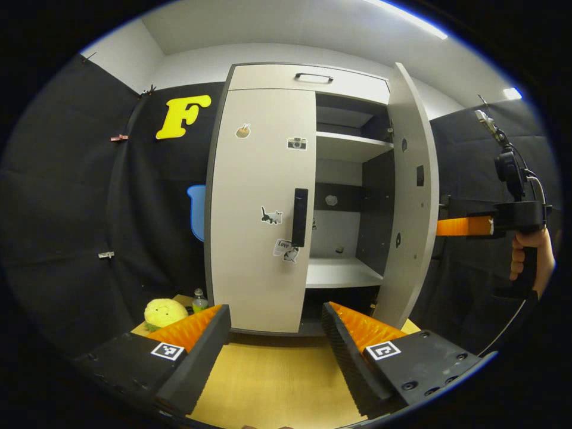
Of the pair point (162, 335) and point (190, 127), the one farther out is point (190, 127).
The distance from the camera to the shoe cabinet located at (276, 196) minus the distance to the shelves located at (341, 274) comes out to -120 mm.
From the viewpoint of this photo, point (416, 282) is 324 mm away.
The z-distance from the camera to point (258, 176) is 446 mm.
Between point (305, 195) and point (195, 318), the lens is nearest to point (195, 318).
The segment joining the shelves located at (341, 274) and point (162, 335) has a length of 573 mm.
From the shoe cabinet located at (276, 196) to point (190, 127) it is 726 mm.
